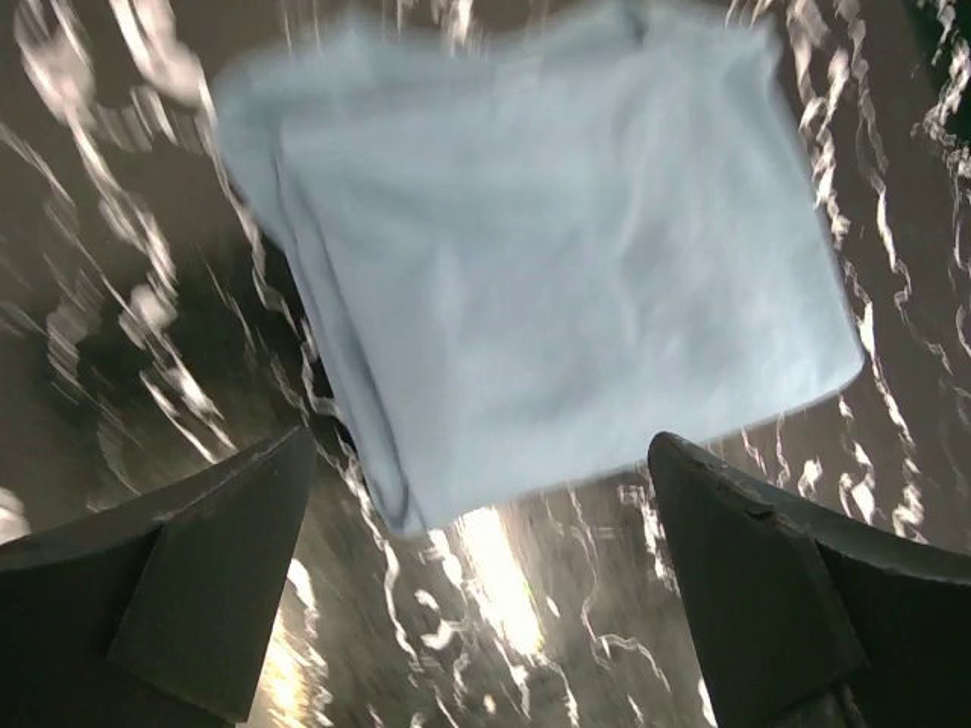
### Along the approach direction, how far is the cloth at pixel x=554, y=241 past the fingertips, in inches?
5.4 inches

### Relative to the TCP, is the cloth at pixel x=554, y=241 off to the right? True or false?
true

